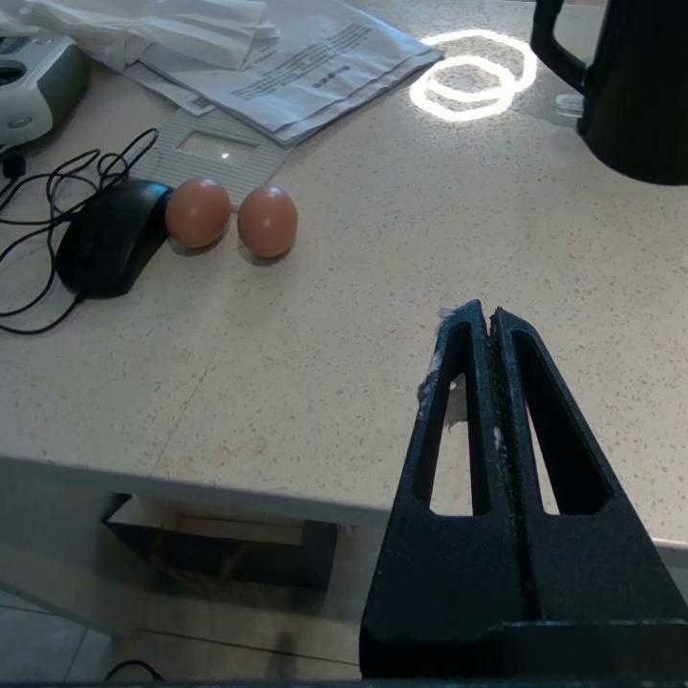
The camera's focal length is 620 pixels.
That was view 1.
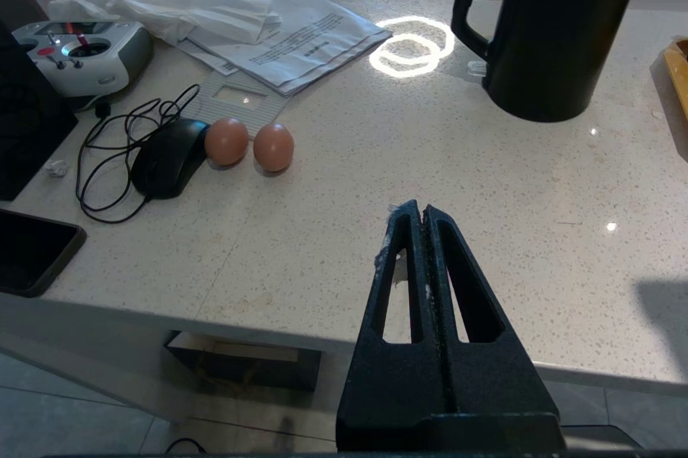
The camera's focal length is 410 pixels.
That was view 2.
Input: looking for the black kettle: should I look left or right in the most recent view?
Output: right
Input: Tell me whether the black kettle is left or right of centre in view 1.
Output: right
